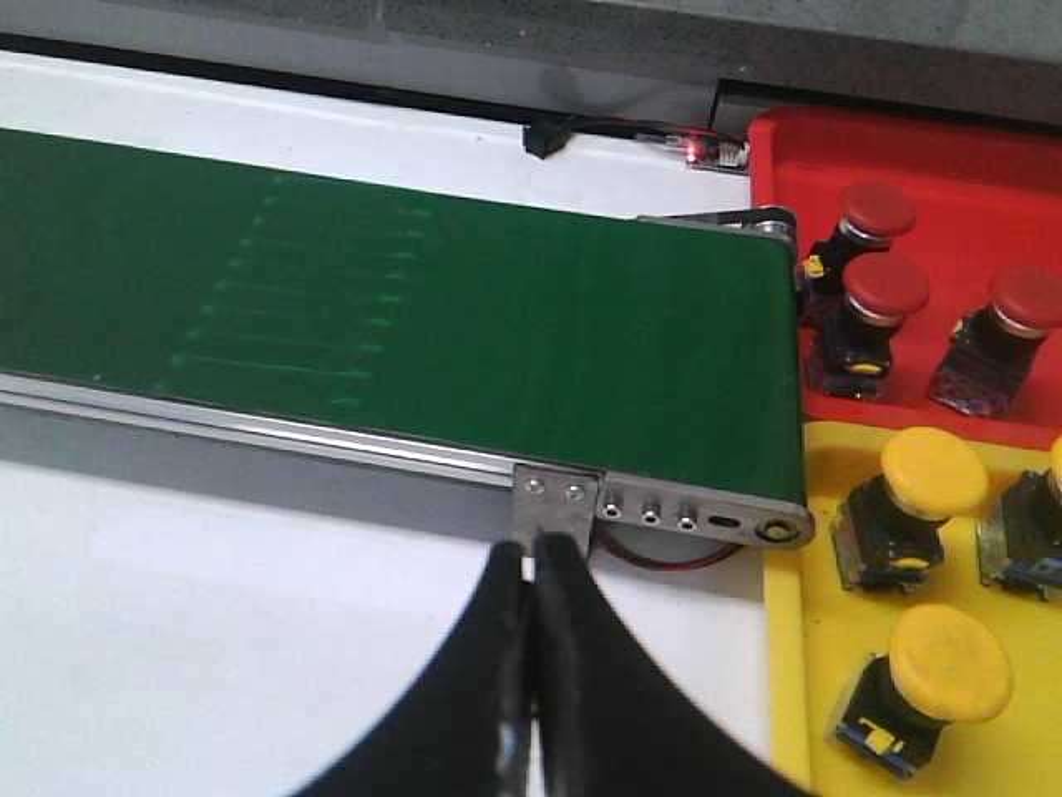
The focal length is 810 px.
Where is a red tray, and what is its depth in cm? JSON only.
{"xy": [983, 186], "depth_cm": 53.1}
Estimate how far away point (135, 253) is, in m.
0.373
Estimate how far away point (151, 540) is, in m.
0.360
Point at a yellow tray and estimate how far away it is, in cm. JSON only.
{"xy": [823, 630], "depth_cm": 34.1}
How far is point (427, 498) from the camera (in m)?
0.379
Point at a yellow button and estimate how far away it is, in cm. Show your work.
Pixel: (949, 664)
Opposite edges: (890, 664), (1009, 664)
Apparent size = 1009 - 890 = 119 px
True size ≈ 3.7 cm
Distance = focal length × true size / apparent size = 810 × 3.7 / 119 = 25.2 cm
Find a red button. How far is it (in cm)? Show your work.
Pixel: (880, 211)
Opposite edges: (842, 209), (915, 209)
Apparent size = 915 - 842 = 73 px
True size ≈ 3.5 cm
Distance = focal length × true size / apparent size = 810 × 3.5 / 73 = 38.8 cm
